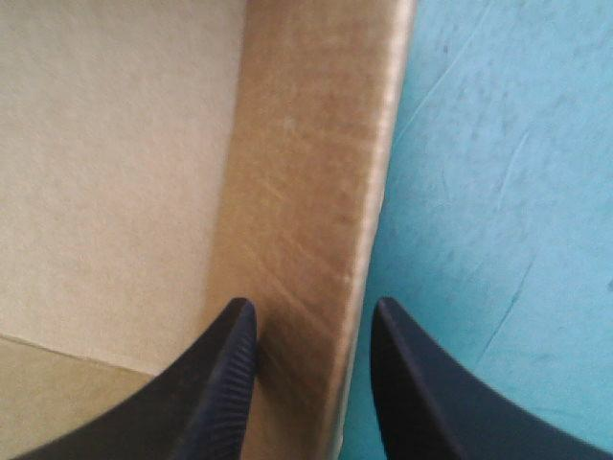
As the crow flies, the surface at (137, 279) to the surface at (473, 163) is 15.5 centimetres.
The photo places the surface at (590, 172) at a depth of 19.7 centimetres.
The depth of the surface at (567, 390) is 19.7 centimetres.
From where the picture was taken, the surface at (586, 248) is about 19.7 centimetres away.
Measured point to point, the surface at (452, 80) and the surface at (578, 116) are 5.3 centimetres apart.
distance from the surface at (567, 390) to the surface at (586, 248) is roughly 5.9 centimetres
